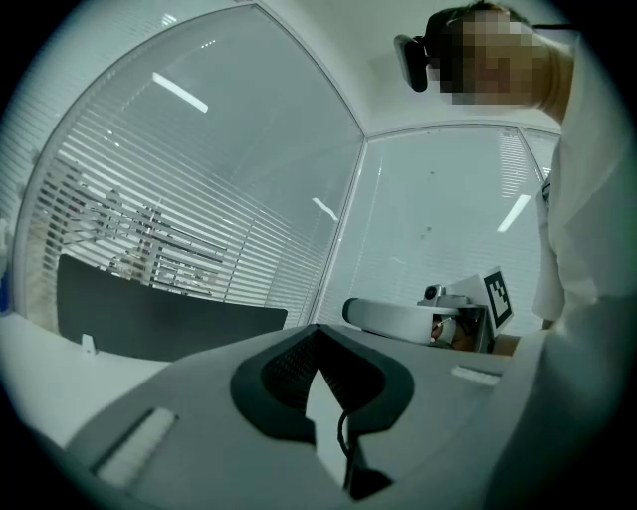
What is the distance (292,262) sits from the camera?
667 millimetres

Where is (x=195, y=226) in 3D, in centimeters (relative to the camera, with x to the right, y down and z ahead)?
(-36.2, -7.9, 36.8)

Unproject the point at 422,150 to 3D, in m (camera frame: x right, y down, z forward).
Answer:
(0.661, -0.654, 0.735)

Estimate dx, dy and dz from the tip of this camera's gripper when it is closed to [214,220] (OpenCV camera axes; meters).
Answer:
(-0.332, -0.156, 0.299)

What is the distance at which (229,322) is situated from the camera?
45.6 centimetres

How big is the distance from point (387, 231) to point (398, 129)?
0.86 meters

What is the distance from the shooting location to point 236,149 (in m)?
0.41

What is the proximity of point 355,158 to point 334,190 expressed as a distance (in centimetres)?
38.8

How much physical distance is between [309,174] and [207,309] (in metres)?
0.69

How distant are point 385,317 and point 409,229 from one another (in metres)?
0.71

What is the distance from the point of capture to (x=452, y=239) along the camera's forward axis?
0.54 metres

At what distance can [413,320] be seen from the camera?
10.0cm

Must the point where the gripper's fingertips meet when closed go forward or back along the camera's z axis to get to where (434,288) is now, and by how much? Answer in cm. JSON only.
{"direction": "forward", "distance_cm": 5.2}

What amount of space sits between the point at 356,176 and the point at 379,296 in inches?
31.17

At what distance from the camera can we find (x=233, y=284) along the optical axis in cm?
47.9

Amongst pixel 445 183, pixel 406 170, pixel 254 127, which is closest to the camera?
pixel 254 127

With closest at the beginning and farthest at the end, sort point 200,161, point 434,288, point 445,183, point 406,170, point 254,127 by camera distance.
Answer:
point 434,288, point 200,161, point 254,127, point 445,183, point 406,170

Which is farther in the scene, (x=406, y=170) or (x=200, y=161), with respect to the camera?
(x=406, y=170)

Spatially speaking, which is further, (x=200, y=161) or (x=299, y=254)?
(x=299, y=254)

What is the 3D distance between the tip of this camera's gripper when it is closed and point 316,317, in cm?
75.3

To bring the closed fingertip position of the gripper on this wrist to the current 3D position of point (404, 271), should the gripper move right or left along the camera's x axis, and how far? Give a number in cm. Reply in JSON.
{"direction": "right", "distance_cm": 38.7}

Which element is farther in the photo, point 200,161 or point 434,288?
point 200,161

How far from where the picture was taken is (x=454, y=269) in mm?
505

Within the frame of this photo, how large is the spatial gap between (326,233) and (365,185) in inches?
17.02

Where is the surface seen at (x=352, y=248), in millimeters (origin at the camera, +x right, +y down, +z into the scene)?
(191, -28, 825)

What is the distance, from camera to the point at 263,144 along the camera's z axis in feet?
1.57

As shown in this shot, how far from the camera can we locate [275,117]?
1.574 ft
